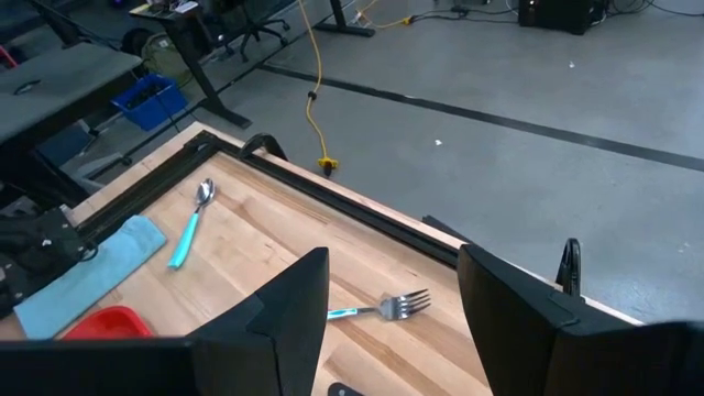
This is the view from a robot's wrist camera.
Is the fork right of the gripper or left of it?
right

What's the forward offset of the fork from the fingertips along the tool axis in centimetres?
26.1

